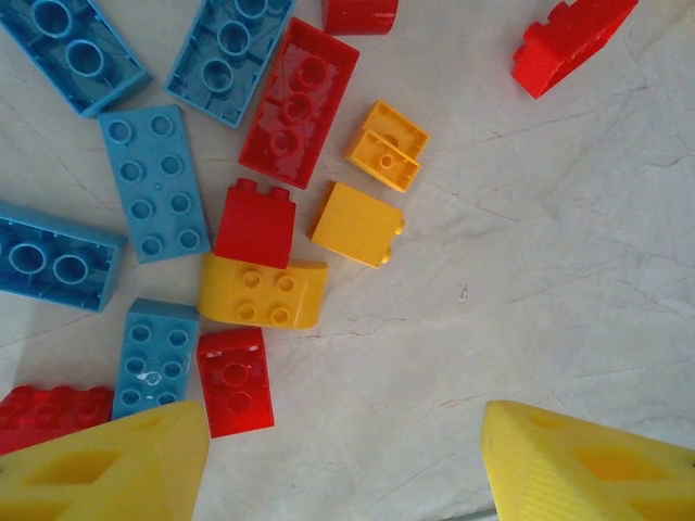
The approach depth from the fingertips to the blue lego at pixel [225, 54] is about 0.125 m.
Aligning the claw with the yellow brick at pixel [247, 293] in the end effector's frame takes 0.045 m left and 0.029 m down.
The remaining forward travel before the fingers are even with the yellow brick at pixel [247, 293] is 0.106 m.
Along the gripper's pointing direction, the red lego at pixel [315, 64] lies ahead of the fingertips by 0.131 m.
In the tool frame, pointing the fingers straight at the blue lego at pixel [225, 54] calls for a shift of 0.048 m left and 0.073 m up.
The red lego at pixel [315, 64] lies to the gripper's left.
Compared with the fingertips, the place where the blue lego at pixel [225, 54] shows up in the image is higher.
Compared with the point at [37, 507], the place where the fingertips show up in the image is higher.
